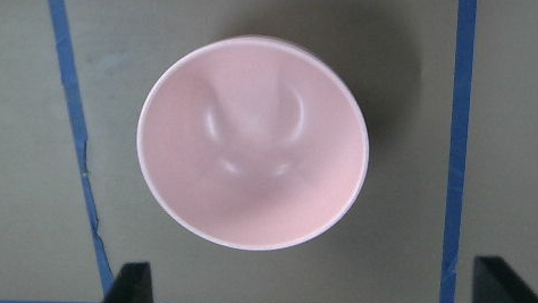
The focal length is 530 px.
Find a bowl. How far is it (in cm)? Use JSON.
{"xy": [251, 141], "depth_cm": 32.4}
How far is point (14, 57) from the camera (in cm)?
32.2
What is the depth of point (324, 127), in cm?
30.0
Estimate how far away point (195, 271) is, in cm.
36.7
